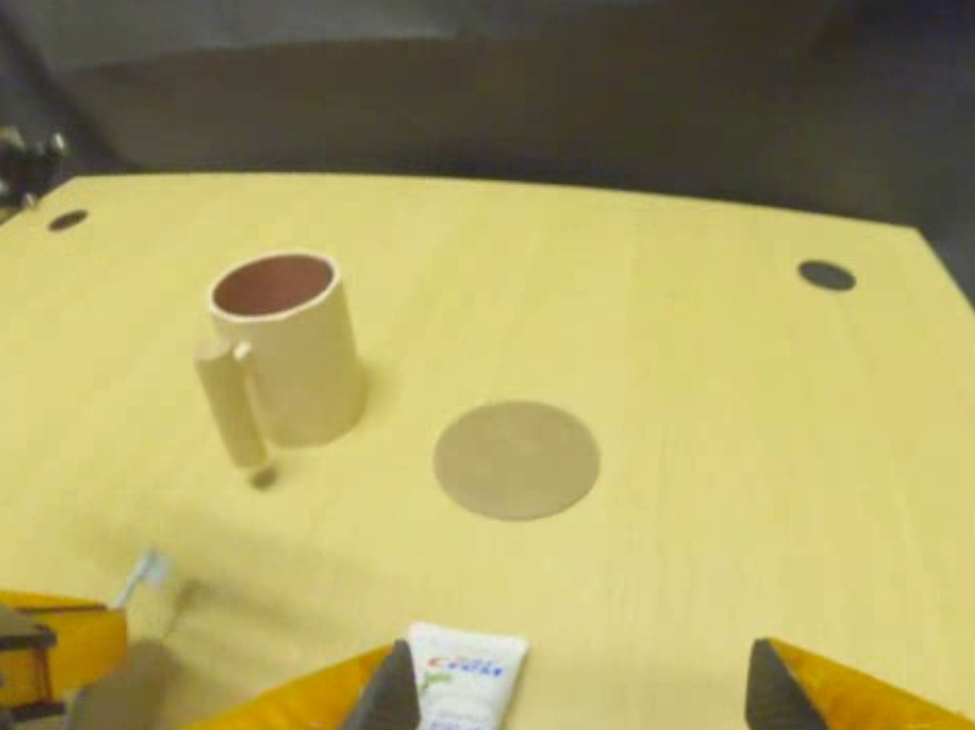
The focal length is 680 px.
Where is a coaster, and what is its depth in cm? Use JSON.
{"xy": [513, 451], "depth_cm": 38.6}
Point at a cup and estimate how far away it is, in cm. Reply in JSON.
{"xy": [272, 357], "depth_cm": 33.9}
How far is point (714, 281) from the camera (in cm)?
55.5
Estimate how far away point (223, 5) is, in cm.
60.5
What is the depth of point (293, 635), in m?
0.286
